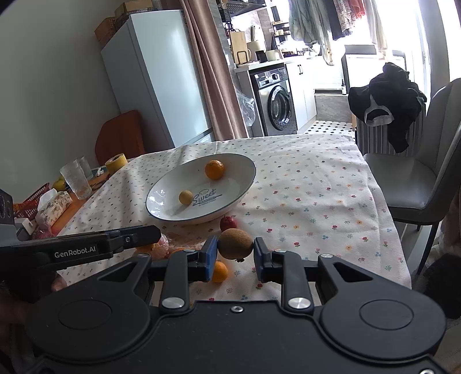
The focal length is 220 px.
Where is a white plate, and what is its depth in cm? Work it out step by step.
Position in the image: (161, 210)
Opposite edges: (146, 208), (256, 172)
Apparent size = √((256 − 146)² + (208 − 172)²) = 116 px
Real size ≈ 19.6 cm
Depth = focal length × real size ÷ apparent size = 220 × 19.6 ÷ 116 = 37.2 cm
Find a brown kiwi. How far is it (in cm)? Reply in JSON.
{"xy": [235, 246], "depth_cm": 12.6}
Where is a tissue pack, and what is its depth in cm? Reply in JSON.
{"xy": [53, 206], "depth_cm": 49.6}
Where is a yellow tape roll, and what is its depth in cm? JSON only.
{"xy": [116, 162], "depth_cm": 64.1}
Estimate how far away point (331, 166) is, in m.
0.372
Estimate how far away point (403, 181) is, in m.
0.690
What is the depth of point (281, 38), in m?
2.261
